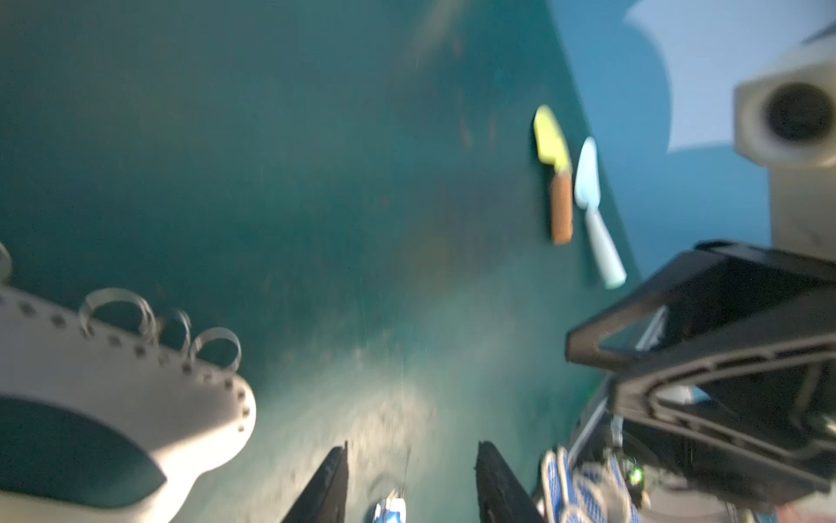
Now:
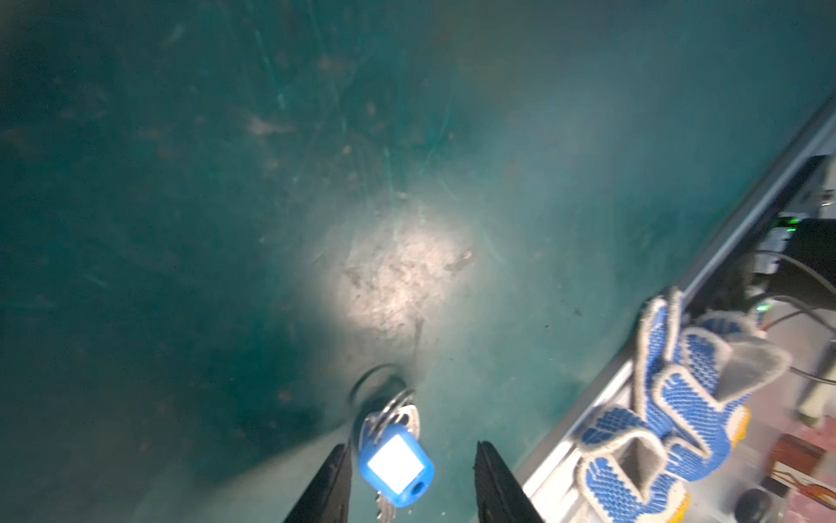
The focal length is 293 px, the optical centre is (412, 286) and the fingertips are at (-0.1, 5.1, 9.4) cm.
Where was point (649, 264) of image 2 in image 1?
[538, 429]
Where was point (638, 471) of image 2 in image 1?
out of view
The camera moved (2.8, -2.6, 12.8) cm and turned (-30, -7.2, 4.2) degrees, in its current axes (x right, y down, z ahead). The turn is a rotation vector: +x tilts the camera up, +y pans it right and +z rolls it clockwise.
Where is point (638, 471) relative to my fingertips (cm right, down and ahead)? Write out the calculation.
Match in image 1: out of view, so can't triangulate
Depth: about 20.8 cm
Right of the camera: about 16.2 cm
Down from the camera: about 12.2 cm
Offset = (right, down, depth) - fingertips = (16.2, 12.2, 20.8) - (-0.1, 5.1, 9.4) = (16.3, 7.1, 11.4) cm
Between the fingers? no
